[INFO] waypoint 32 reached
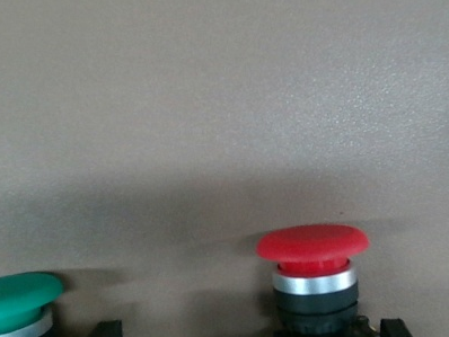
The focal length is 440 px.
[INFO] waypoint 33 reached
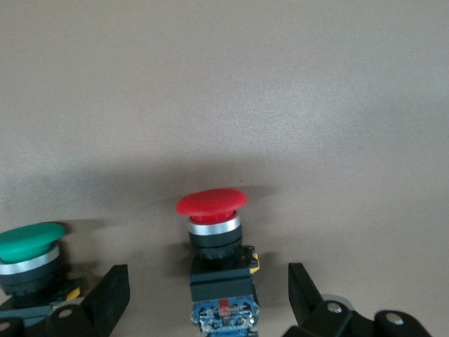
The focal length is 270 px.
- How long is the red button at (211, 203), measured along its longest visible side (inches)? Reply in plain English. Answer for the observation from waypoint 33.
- The actual length of the red button at (211, 203) is close to 1.6 in.
